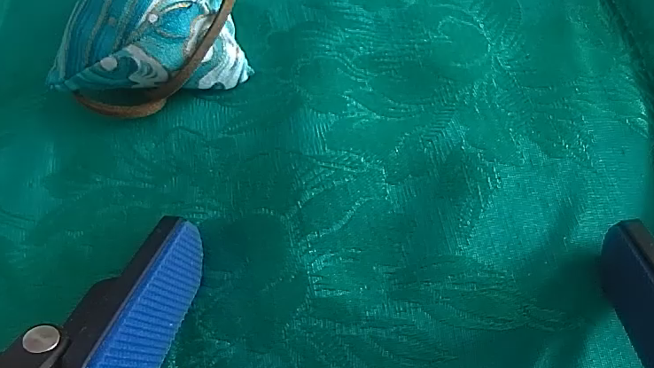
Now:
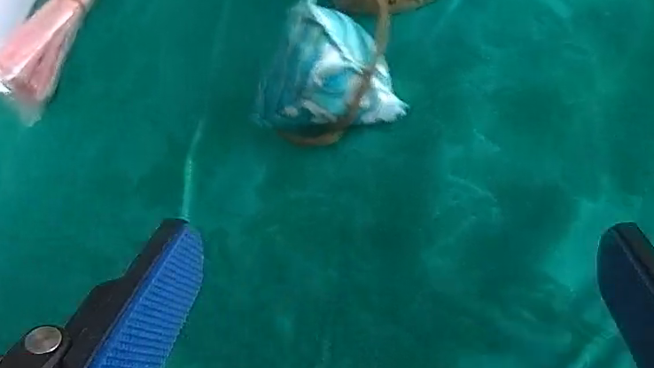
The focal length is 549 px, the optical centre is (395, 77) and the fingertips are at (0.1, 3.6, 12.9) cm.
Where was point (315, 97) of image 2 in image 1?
[145, 42]
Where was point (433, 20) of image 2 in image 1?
out of view
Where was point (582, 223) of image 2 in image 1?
[504, 195]
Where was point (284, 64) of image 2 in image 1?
out of view
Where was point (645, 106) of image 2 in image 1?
[550, 70]
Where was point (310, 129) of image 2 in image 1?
[127, 93]
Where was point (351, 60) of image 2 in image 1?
out of view
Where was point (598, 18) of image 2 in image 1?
out of view
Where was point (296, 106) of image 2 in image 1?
[116, 55]
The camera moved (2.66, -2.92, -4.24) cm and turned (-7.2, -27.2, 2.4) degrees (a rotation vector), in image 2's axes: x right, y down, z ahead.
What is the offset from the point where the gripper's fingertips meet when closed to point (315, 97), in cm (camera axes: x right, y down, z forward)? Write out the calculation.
Same point in image 1: (145, 42)
Lens distortion: noticeable, but triangulation still works here
Without the rotation = (145, 42) rotated by (7.2, 27.2, -2.4) degrees = (417, -19)
Parallax in y = -19 - 97 = -116 px
Pixels from centre = -19 - 77 = -96 px
Depth = (focal length × move down - pixels from centre × move ahead) / parallax = (549 × (-2.92) - (-96) × (-4.24)) / (-116) = (-1603.08 - 407.04) / (-116) = -2010.12 / (-116) = 17.3 cm
Right of the camera = (x - centre x) × depth / focal length = (315 - 395) × 17.3 / 549 = -2.5 cm
Down from the camera = (y - centre y) × depth / focal length = (97 - 77) × 17.3 / 549 = 0.6 cm
Offset = (right, down, depth) - fingertips = (-2.5, 0.6, 17.3) - (0.1, 3.6, 12.9) = (-2.6, -3.0, 4.4) cm
Between the fingers? no
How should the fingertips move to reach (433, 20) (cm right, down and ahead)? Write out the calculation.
Same point in image 1: out of view, so can't triangulate
Estimated depth ≈ 19.8 cm
Right of the camera = (x - centre x) × depth / focal length = (433 - 395) × 19.8 / 549 = 1.4 cm
Down from the camera = (y - centre y) × depth / focal length = (20 - 77) × 19.8 / 549 = -2.1 cm
Offset = (right, down, depth) - fingertips = (1.4, -2.1, 19.8) - (0.1, 3.6, 12.9) = (1.3, -5.7, 6.9) cm
Between the fingers? no
